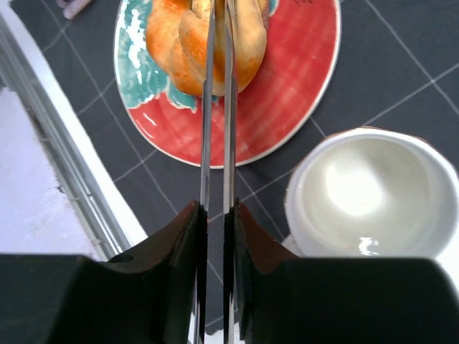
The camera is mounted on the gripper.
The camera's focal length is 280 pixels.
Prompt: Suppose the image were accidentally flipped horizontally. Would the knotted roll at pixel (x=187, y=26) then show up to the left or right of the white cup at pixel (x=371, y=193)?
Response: right

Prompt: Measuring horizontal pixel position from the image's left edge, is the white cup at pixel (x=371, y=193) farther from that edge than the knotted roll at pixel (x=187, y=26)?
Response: yes

